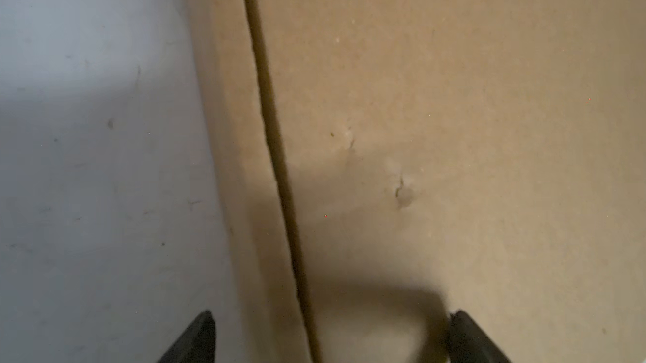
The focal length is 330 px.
Operator: Which way is the cardboard at (437, 9) from the hand, and how far along each of the hand's axes? In centimetres, please. Leave out the unit. Use signs: + is right and up and forward.
Robot: (3.3, 7.5, 4.5)
